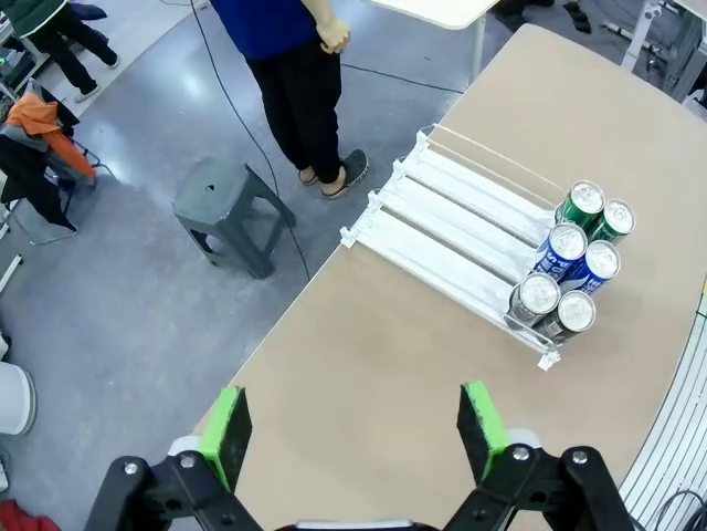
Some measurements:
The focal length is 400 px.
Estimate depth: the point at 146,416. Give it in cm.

around 145.8 cm

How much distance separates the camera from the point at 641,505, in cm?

around 51.8 cm

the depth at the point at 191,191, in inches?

around 51.7 in

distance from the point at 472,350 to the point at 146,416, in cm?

around 148.7 cm

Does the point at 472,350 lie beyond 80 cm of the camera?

no

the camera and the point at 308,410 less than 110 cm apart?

yes

